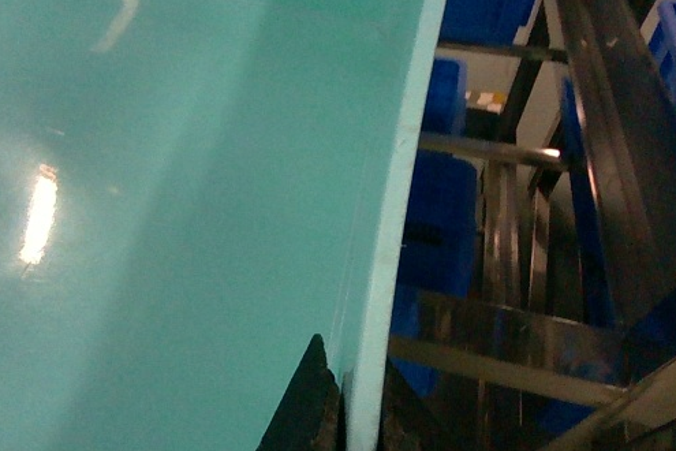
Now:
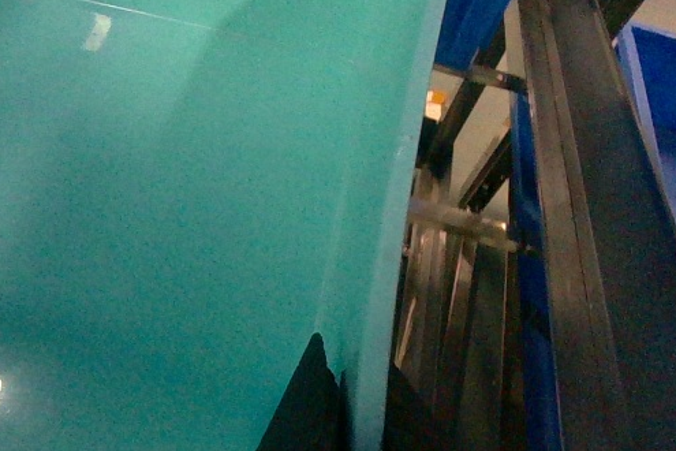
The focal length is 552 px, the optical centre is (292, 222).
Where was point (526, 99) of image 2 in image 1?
[569, 73]
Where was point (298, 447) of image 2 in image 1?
on the gripper
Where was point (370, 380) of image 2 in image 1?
on the gripper
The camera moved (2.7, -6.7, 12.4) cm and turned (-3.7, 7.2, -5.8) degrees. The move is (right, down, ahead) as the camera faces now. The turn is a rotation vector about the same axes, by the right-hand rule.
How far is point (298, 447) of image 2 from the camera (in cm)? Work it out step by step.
Same point in image 1: it moves with the camera, so can't triangulate
Estimated depth: about 7.1 cm
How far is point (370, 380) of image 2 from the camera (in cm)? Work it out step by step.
Same point in image 1: it moves with the camera, so can't triangulate
Estimated depth: about 7.7 cm
